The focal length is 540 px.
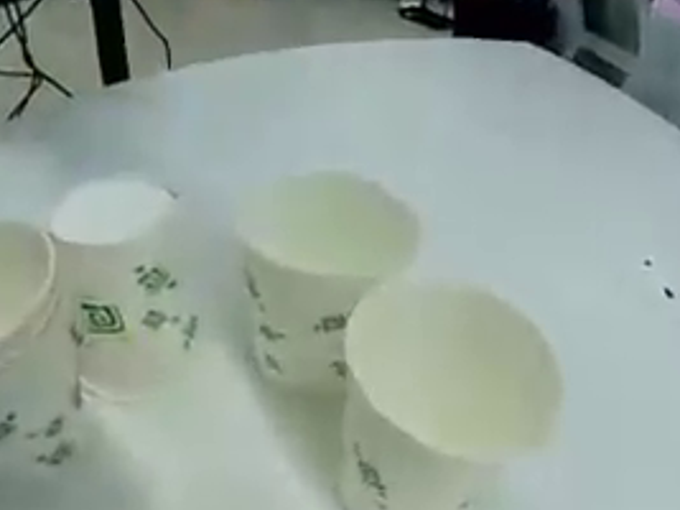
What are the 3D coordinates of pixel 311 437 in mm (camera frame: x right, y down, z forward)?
(-12, 80, 226)

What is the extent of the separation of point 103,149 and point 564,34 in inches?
85.33

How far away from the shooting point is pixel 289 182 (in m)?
0.23

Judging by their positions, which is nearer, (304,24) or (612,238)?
(612,238)

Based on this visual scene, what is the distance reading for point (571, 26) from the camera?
1957 mm

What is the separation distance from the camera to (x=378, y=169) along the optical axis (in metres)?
0.42

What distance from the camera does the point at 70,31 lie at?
315.5 cm

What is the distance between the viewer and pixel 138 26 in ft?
10.56

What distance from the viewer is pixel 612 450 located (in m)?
0.25

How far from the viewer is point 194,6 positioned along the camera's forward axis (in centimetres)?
372.4

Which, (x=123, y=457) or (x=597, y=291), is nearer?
(x=123, y=457)

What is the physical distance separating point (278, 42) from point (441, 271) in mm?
3045

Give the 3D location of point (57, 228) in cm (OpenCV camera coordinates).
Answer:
(-10.6, -1.5, 18.5)

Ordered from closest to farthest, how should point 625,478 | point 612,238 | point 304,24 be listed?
point 625,478
point 612,238
point 304,24

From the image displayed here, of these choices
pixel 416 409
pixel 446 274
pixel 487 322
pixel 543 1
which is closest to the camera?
pixel 416 409

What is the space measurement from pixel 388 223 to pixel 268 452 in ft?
0.36

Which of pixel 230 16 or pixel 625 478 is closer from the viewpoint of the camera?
pixel 625 478

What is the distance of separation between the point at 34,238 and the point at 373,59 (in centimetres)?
57.8

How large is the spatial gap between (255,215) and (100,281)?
6.4 centimetres

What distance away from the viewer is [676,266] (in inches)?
16.61

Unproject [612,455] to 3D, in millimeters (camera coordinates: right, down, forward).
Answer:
(152, 94, 250)

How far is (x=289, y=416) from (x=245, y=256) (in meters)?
0.08

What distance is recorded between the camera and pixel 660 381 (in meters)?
0.30
